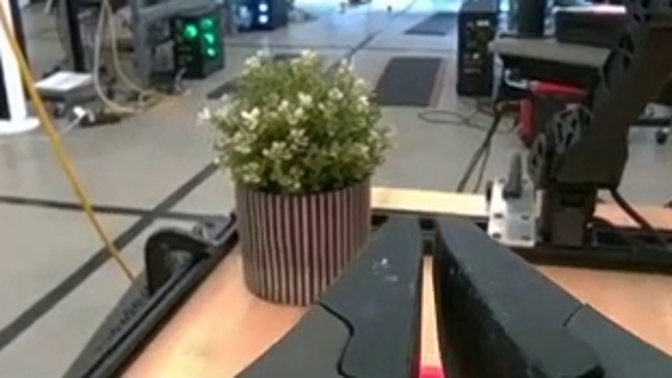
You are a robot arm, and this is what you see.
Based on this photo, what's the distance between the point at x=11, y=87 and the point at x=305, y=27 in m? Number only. 2.56
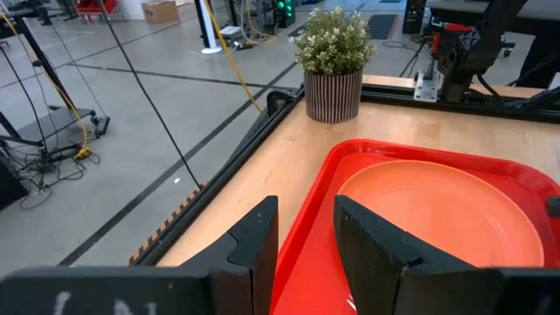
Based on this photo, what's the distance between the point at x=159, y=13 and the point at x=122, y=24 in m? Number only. 0.99
